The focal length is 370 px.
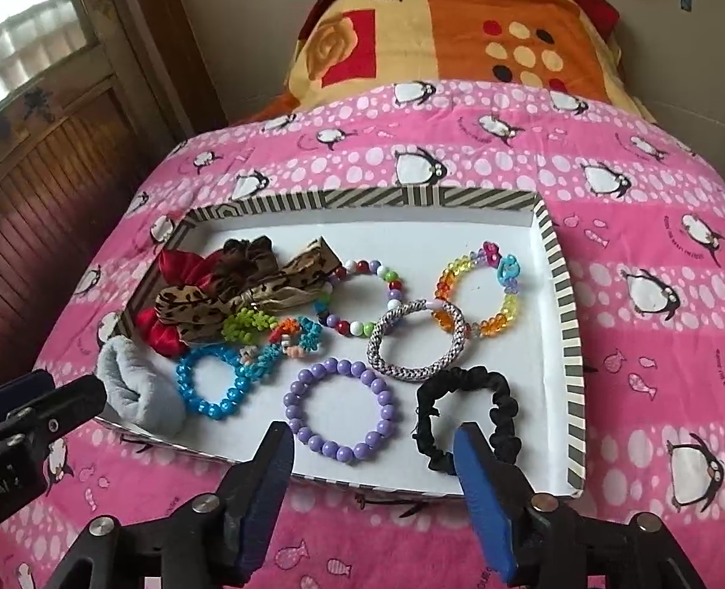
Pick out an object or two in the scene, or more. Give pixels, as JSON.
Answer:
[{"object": "translucent rainbow bead bracelet", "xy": [478, 290]}, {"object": "multicolour round-bead bracelet", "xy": [365, 295]}, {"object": "black scrunchie", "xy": [467, 415]}, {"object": "silver woven rope bangle", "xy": [418, 346]}, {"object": "lilac round-bead bracelet", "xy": [344, 415]}]

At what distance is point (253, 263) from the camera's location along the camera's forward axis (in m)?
0.282

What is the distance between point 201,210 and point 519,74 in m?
0.427

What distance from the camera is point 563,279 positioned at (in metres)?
0.207

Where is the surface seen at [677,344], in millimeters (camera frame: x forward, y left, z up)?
(192, -227, -28)

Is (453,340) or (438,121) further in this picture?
(438,121)

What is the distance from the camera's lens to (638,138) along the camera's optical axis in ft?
1.080

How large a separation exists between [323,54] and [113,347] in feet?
1.605

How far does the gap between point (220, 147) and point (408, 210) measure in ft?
1.078

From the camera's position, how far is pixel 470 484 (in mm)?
90

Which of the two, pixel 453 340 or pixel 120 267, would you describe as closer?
pixel 453 340

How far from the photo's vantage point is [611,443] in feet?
0.545

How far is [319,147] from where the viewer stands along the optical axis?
404 millimetres

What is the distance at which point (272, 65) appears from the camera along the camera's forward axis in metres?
0.668

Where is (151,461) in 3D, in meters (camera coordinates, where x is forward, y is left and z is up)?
(0.208, 0.149, -0.112)

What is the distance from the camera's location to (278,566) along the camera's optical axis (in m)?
0.156

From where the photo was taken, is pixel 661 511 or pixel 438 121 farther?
pixel 438 121

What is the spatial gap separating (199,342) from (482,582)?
0.235m
